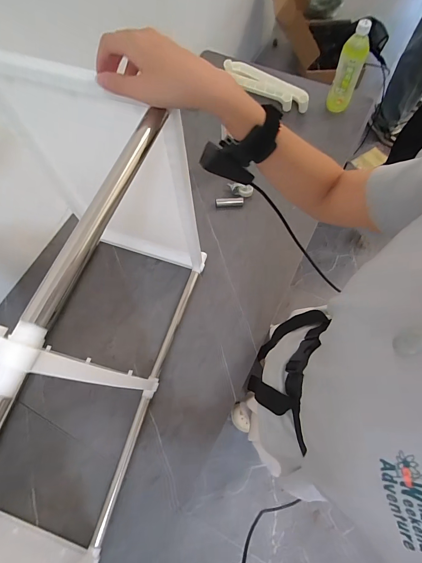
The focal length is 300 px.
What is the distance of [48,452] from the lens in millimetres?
582

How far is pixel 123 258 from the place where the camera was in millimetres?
748

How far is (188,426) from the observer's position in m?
0.599

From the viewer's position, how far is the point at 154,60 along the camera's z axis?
0.947 feet

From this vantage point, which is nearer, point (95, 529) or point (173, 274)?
point (95, 529)

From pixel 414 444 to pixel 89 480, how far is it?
0.603 m

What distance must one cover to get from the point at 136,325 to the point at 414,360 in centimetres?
58.5

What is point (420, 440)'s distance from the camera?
0.177 metres

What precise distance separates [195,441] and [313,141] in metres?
0.865

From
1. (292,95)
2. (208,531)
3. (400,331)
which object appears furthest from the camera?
(208,531)

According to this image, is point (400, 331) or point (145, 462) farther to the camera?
point (145, 462)

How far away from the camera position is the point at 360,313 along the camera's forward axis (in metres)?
0.247

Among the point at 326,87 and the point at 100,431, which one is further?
the point at 326,87

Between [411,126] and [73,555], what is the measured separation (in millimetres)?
1855

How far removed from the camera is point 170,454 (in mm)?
581

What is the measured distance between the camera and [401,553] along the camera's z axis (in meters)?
0.184

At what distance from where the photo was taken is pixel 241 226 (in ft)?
2.560

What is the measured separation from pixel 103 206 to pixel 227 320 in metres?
0.450

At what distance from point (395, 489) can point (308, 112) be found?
1000mm

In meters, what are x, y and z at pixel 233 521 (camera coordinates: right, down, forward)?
(0.083, 0.888, 1.101)

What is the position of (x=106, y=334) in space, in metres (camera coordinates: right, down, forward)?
(-0.234, 0.119, 0.675)

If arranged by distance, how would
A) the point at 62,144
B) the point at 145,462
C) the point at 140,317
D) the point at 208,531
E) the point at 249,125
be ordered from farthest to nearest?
the point at 208,531, the point at 140,317, the point at 145,462, the point at 62,144, the point at 249,125

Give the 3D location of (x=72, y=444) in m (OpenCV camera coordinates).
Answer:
(-0.272, 0.321, 0.591)
